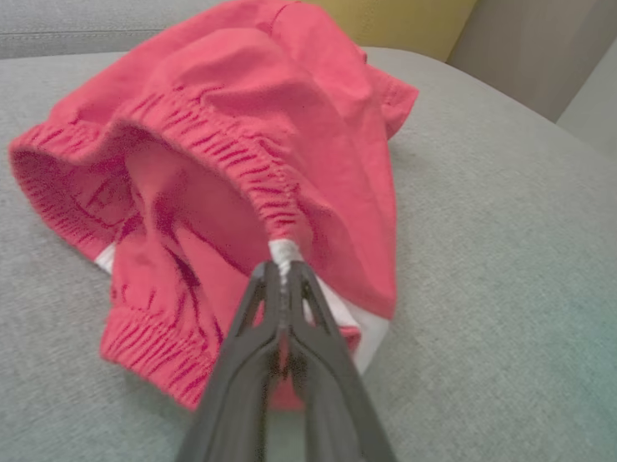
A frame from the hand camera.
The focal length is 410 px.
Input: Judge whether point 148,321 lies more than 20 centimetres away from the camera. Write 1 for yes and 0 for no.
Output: 0
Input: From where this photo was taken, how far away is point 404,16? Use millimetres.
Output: Around 682 millimetres.
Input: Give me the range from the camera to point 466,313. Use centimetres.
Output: Estimated at 20.6 centimetres.
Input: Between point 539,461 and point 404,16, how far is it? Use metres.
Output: ~0.686 metres
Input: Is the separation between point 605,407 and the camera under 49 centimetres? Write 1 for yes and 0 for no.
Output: 1
